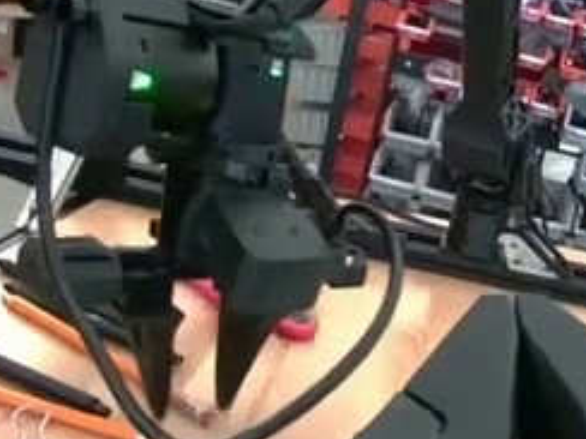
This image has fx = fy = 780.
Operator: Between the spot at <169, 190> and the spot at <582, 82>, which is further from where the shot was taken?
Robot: spot at <582, 82>
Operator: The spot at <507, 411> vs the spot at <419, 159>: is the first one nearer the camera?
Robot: Yes
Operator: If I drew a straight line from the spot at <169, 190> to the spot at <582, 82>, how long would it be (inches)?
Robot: 70.5
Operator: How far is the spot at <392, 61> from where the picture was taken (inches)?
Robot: 86.6
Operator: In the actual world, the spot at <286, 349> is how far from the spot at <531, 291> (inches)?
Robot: 10.8
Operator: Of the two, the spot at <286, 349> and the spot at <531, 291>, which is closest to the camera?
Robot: spot at <286, 349>
